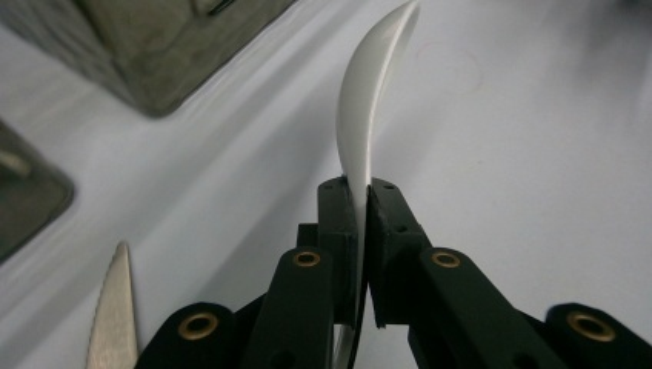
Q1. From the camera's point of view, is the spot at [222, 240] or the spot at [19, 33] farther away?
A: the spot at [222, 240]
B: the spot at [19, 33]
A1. B

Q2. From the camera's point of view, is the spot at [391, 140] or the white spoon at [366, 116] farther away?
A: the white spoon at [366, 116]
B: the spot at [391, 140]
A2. B

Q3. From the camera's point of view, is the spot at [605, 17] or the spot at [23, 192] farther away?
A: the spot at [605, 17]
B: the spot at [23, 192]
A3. A

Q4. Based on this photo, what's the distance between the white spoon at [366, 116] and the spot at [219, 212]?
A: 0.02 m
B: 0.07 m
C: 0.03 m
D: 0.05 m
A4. B

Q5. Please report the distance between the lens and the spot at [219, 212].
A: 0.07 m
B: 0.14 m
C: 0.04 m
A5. B

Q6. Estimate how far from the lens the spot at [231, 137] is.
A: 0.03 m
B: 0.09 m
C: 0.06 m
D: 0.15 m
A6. D

